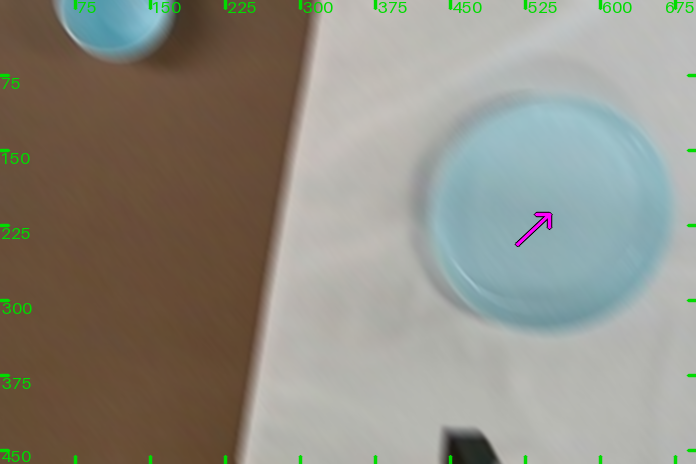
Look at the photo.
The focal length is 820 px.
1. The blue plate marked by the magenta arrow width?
7.3 inches.
